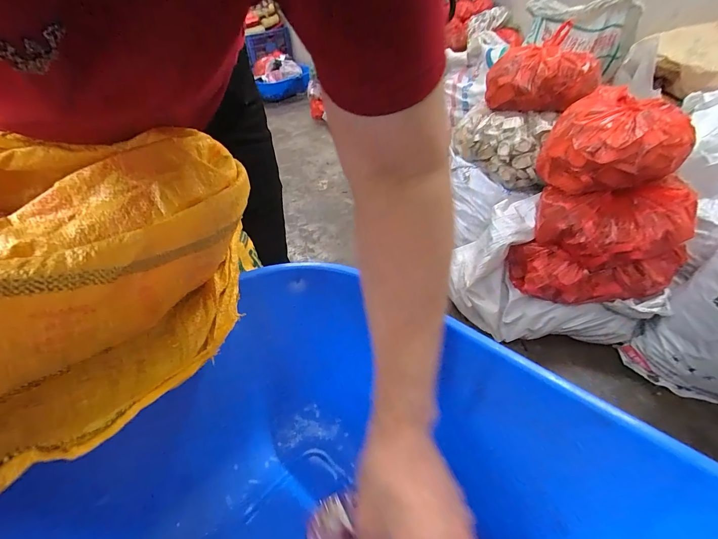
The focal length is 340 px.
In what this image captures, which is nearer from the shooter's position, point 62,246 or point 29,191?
point 62,246

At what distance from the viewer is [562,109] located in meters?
0.91

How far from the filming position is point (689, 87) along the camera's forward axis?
111.2cm

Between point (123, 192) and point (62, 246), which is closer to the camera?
point (62, 246)

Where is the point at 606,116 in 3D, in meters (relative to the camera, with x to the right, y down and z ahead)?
(0.567, -0.351, 0.775)

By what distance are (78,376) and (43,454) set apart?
3.01 inches

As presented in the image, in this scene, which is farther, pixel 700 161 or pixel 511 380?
pixel 700 161

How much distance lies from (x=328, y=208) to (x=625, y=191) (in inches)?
43.25

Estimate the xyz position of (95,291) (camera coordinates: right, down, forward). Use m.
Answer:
(-0.163, 0.013, 0.209)

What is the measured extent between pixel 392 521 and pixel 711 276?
1.04 meters

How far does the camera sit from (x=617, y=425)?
213 mm

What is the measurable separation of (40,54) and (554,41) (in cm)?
123.5

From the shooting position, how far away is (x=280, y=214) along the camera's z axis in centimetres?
56.5

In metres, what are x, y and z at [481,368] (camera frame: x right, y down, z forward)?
(0.098, 0.079, 0.271)

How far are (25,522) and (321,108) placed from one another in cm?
252.0

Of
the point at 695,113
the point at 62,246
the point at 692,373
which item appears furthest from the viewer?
the point at 695,113

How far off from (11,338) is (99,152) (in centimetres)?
21.4

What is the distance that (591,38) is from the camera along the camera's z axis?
1.10 m

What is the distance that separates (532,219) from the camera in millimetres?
922

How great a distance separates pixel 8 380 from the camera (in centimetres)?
20.6

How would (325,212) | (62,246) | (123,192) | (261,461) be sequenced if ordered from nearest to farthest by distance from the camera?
1. (62,246)
2. (123,192)
3. (261,461)
4. (325,212)

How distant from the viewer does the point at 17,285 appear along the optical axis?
185 mm

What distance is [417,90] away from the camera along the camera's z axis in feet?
0.63
